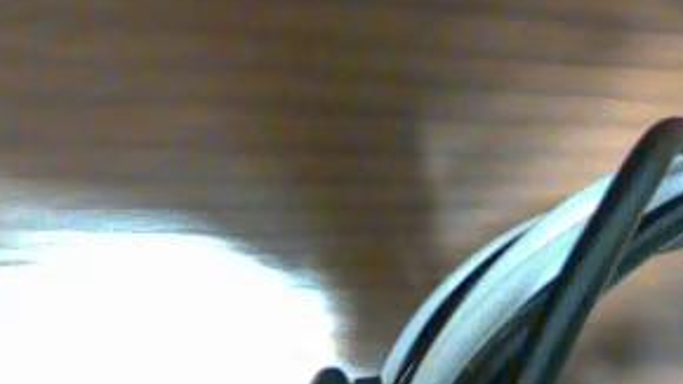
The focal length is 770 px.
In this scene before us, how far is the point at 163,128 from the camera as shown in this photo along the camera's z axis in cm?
8.9

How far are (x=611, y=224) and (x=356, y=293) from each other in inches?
1.69

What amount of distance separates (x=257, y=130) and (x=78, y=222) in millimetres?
24

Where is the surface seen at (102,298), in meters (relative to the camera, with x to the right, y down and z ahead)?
(-0.030, 0.013, 0.099)

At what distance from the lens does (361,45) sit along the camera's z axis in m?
0.088

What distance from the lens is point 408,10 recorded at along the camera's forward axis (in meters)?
0.087

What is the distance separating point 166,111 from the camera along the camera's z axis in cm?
8.8

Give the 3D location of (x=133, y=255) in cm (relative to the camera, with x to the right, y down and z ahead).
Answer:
(-2.5, 0.8, 9.7)

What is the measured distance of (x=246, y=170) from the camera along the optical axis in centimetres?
9.4

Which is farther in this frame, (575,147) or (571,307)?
(575,147)

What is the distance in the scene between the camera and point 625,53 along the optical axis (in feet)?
0.312

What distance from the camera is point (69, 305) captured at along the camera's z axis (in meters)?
0.098

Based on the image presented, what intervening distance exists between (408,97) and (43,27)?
41 millimetres

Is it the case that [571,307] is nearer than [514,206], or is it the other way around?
[571,307]

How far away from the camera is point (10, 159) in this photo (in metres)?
0.087

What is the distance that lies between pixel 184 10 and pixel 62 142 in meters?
0.021

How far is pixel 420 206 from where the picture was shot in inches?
3.98

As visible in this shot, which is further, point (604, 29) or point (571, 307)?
point (604, 29)

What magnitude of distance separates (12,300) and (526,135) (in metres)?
0.067

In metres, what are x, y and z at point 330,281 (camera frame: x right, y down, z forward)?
(-0.001, 0.012, 0.104)

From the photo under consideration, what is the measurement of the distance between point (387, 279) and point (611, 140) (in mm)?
36
